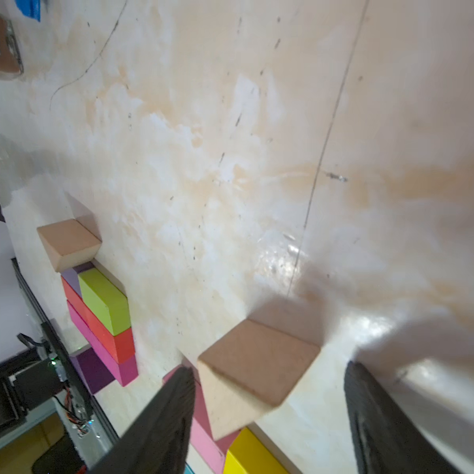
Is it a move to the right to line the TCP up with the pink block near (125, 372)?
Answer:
No
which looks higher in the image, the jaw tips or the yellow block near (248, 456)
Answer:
The jaw tips
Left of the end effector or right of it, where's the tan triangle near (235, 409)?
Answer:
Left
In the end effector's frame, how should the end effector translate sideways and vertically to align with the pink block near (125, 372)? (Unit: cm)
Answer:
Left 13.4 centimetres, then down 13.2 centimetres
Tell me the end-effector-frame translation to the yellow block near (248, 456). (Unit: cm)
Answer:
Left 1.2 centimetres, then down 7.8 centimetres, then forward 1.4 centimetres
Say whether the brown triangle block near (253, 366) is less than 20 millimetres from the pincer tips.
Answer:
Yes
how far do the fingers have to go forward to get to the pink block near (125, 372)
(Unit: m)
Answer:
~0.099 metres
